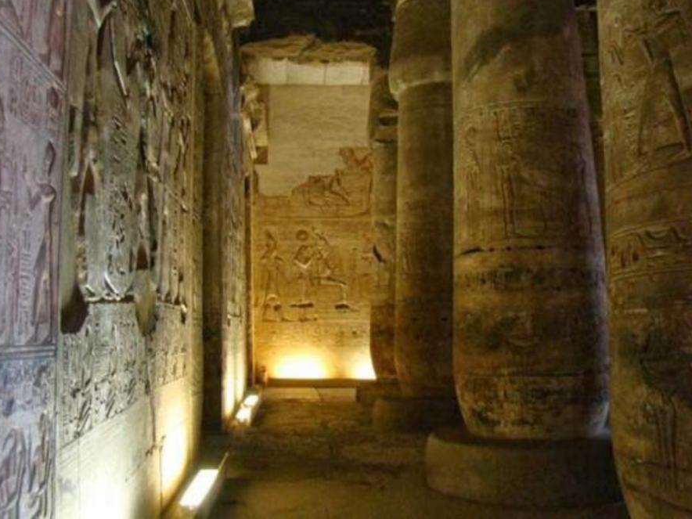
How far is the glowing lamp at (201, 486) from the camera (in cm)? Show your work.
Edge pixels: (211, 467), (187, 509)
Actual size ~ 29.8 cm
Apparent size = sqrt((211 - 187)**2 + (509 - 467)**2) = 48 px
Focal length ~ 750 px
Depth = focal length * actual size / apparent size = 750 * 29.8 / 48 = 465.6 cm
